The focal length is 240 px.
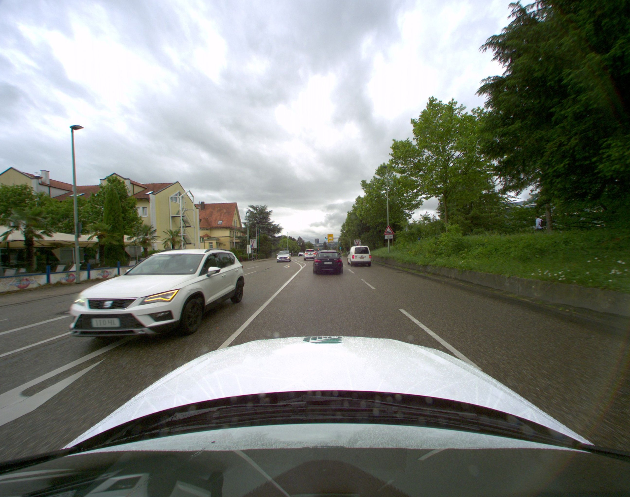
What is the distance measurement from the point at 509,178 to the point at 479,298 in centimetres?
355

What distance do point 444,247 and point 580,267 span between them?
6.36 m

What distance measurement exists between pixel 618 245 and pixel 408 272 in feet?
29.5

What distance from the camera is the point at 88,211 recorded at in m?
30.1

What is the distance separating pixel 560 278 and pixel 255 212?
66.8 metres

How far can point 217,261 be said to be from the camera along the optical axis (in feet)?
22.7

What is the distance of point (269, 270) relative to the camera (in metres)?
18.3

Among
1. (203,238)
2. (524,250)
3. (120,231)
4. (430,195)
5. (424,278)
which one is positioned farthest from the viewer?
(203,238)

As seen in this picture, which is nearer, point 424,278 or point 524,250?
point 524,250

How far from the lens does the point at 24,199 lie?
30.2 metres

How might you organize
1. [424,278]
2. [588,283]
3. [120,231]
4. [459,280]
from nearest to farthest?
[588,283] → [459,280] → [424,278] → [120,231]

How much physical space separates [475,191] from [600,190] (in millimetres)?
8275

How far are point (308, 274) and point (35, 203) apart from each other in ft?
129

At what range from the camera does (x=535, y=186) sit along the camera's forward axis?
632cm

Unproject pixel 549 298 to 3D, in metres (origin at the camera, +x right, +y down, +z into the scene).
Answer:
(5.83, 1.28, 5.97)

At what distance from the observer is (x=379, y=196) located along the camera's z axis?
2592 cm

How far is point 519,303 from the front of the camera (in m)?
6.22

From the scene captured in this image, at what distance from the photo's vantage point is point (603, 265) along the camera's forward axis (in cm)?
532

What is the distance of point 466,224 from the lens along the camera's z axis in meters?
29.2

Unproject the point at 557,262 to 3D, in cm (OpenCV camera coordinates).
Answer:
(664, 42, 658)

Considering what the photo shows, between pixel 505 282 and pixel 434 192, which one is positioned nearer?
pixel 505 282

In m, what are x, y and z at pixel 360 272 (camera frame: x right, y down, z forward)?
(2.71, 1.61, 15.42)

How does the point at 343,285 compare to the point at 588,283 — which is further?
the point at 343,285
